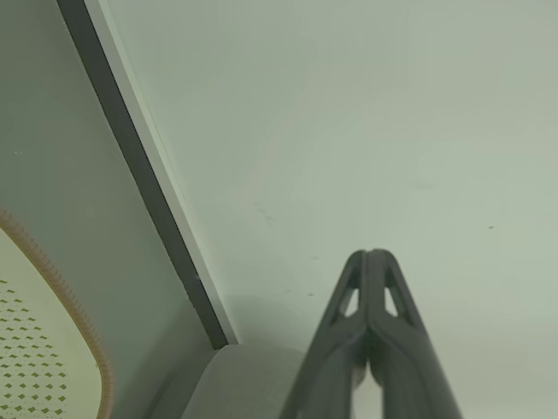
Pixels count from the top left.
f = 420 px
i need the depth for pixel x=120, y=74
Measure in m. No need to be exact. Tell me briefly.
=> Its depth is about 0.65 meters.
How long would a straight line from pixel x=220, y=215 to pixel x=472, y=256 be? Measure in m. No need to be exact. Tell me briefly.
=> I'd say 0.43 meters.
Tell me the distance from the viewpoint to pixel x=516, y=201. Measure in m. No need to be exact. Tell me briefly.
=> I'd say 0.58 meters.
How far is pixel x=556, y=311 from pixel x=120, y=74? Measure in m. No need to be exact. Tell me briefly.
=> Roughly 0.80 meters.
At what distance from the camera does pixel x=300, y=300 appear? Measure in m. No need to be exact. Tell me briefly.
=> 0.77 meters from the camera.
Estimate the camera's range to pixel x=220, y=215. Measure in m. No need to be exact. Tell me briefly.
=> It's about 0.72 meters away.
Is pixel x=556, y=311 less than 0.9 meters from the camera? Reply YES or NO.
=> YES
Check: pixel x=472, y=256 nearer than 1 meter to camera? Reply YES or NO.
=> YES
